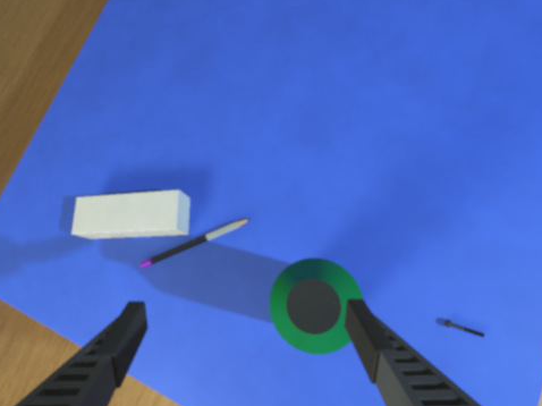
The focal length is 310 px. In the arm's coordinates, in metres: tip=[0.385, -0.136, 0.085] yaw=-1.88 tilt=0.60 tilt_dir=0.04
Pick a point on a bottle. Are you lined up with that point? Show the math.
Bottle: at (313, 305)
Going straight down, the gripper lands at: (274, 308)
Offset right in the picture ≈ 0.028 m
Offset up in the picture ≈ 0.003 m
Picture right, in the arm's axes = (cos(yaw), sin(yaw)) = (cos(-1.88), sin(-1.88)) = (-0.304, -0.953)
Picture up, in the arm's axes = (-sin(yaw), cos(yaw)) = (0.953, -0.304)
Move = offset right · picture right + offset up · picture up = 0.028 · (-0.304, -0.953) + 0.003 · (0.953, -0.304) = (-0.006, -0.028) m
New position = tip + move = (0.385, -0.136) + (-0.006, -0.028) = (0.379, -0.164) m
Distance to move = √((-0.006)² + (-0.028)²) = 0.029 m
Lined up (within 0.02 m)? 0.029 ≥ 0.02, so no
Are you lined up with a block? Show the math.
Block: at (132, 214)
Going straight down, the gripper lands at: (274, 308)
Offset right in the picture ≈ -0.184 m
Offset up in the picture ≈ 0.106 m
Picture right, in the arm's axes = (cos(yaw), sin(yaw)) = (cos(-1.88), sin(-1.88)) = (-0.304, -0.953)
Picture up, in the arm's axes = (-sin(yaw), cos(yaw)) = (0.953, -0.304)
Move = offset right · picture right + offset up · picture up = -0.184 · (-0.304, -0.953) + 0.106 · (0.953, -0.304) = (0.157, 0.143) m
New position = tip + move = (0.385, -0.136) + (0.157, 0.143) = (0.542, 0.007) m
Distance to move = √(0.157² + 0.143²) = 0.212 m
Lined up (within 0.02 m)? 0.212 ≥ 0.02, so no
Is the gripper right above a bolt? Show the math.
Bolt: at (450, 323)
Going straight down, the gripper lands at: (274, 308)
Offset right in the picture ≈ 0.155 m
Offset up in the picture ≈ -0.018 m
Picture right, in the arm's axes = (cos(yaw), sin(yaw)) = (cos(-1.88), sin(-1.88)) = (-0.304, -0.953)
Picture up, in the arm's axes = (-sin(yaw), cos(yaw)) = (0.953, -0.304)
Move = offset right · picture right + offset up · picture up = 0.155 · (-0.304, -0.953) + (-0.018) · (0.953, -0.304) = (-0.064, -0.142) m
New position = tip + move = (0.385, -0.136) + (-0.064, -0.142) = (0.321, -0.278) m
Distance to move = √((-0.064)² + (-0.142)²) = 0.156 m
Lined up (within 0.02 m)? 0.156 ≥ 0.02, so no
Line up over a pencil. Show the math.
Pencil: at (192, 243)
Going straight down, the gripper lands at: (274, 308)
Offset right in the picture ≈ -0.117 m
Offset up in the picture ≈ 0.073 m
Picture right, in the arm's axes = (cos(yaw), sin(yaw)) = (cos(-1.88), sin(-1.88)) = (-0.304, -0.953)
Picture up, in the arm's axes = (-sin(yaw), cos(yaw)) = (0.953, -0.304)
Move = offset right · picture right + offset up · picture up = -0.117 · (-0.304, -0.953) + 0.073 · (0.953, -0.304) = (0.105, 0.089) m
New position = tip + move = (0.385, -0.136) + (0.105, 0.089) = (0.490, -0.047) m
Distance to move = √(0.105² + 0.089²) = 0.138 m
Lined up already (within 0.02 m)? 0.138 ≥ 0.02, so no
